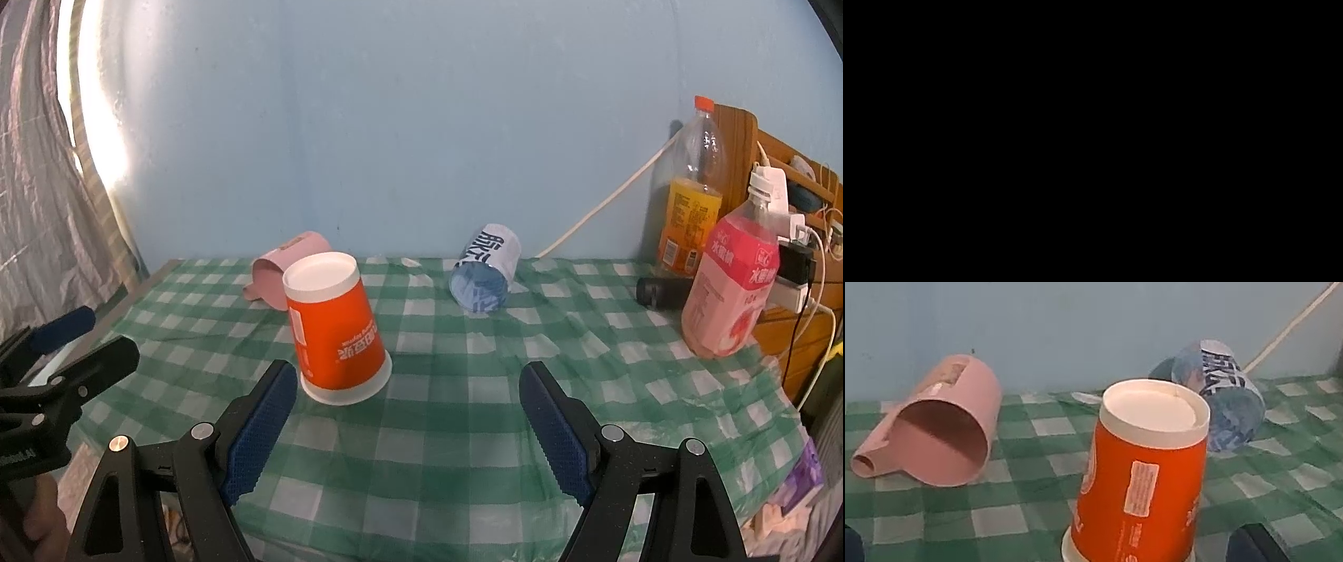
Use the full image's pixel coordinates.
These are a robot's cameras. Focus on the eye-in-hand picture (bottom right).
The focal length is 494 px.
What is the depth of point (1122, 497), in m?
0.253
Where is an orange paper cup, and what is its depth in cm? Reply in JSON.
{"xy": [1139, 490], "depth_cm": 24.8}
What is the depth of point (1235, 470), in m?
0.393
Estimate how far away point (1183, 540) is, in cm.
26.6
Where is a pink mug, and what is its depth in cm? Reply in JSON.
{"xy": [938, 434], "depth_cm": 39.0}
